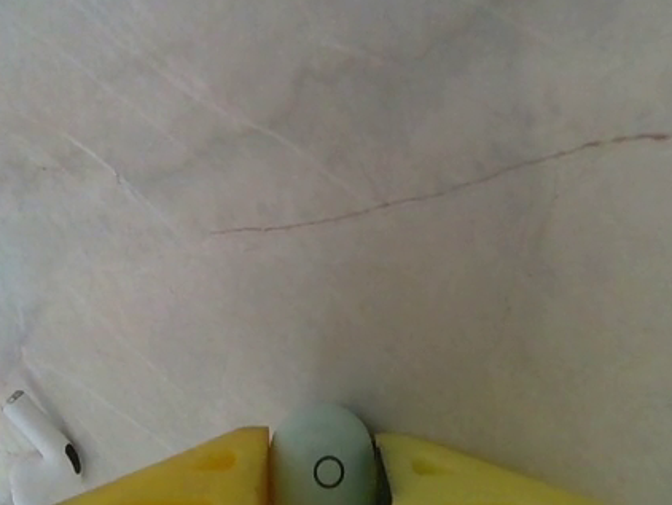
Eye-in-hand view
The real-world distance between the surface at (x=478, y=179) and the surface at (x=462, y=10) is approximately 18 millimeters.
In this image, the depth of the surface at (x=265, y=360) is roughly 101 millimeters.
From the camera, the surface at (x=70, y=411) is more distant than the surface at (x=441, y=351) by 67 millimeters.
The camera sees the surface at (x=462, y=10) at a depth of 62 millimeters.
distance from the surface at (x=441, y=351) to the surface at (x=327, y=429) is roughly 19 millimeters
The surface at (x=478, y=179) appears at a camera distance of 69 millimeters.
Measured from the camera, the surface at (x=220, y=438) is 86 millimeters away.
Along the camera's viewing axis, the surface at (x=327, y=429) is 85 millimeters out.
